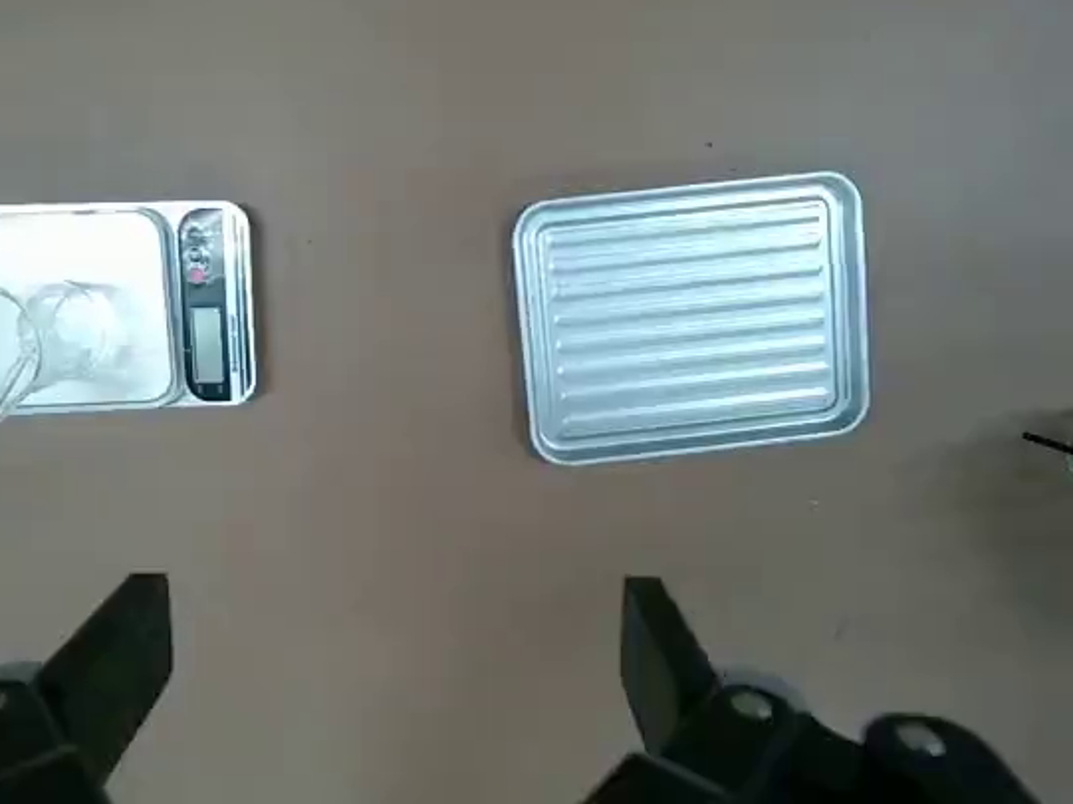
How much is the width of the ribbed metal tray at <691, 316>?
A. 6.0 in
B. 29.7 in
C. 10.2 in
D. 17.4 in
C. 10.2 in
